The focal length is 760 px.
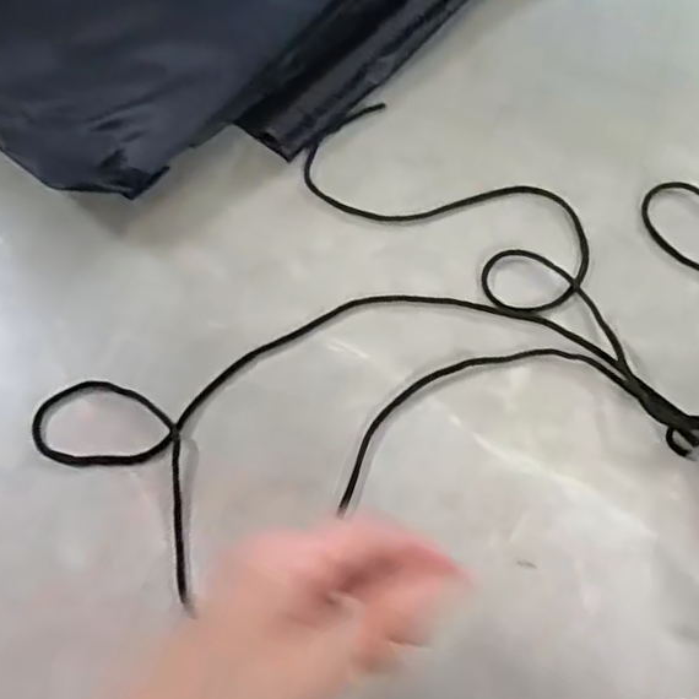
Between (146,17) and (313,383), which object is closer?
(313,383)

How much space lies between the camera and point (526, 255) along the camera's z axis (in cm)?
42.7

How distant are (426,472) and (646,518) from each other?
10.9 centimetres

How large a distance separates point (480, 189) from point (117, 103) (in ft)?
0.751

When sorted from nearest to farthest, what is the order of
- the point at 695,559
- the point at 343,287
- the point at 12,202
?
the point at 695,559 < the point at 343,287 < the point at 12,202

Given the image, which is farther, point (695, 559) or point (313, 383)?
point (313, 383)

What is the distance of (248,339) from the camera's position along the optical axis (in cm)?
44.2

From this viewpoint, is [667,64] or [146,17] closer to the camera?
[667,64]

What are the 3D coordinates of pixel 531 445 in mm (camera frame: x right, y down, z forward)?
(94, 48, 381)

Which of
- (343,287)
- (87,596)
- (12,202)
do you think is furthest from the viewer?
(12,202)

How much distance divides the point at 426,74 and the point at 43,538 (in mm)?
352

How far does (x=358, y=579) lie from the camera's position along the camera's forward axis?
0.923ft

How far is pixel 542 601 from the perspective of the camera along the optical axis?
35.3cm

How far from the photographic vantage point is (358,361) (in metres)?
0.420

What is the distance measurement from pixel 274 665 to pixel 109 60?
0.388m

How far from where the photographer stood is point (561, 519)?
0.364 m

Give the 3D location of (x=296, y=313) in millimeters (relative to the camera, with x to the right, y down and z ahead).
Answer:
(-28, -22, 444)

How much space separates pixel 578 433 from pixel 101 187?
0.301 meters

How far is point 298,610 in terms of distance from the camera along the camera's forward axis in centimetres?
27.4

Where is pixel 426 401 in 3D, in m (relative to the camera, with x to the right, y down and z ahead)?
(0.042, 0.026, 0.402)

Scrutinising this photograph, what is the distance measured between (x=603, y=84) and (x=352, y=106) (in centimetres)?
16.3

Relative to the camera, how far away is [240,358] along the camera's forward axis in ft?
1.429

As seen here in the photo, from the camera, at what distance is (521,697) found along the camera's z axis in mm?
341
